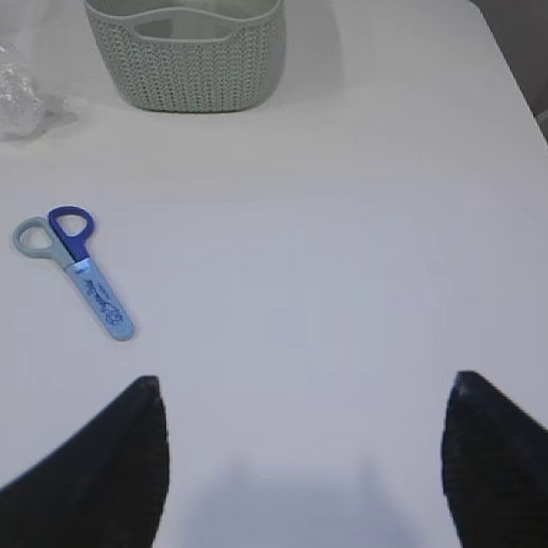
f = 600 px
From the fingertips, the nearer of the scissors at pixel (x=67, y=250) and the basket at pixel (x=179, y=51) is the scissors.
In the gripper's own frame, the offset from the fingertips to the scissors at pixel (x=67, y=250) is 15.6 cm left, 8.9 cm down and 28.5 cm forward.
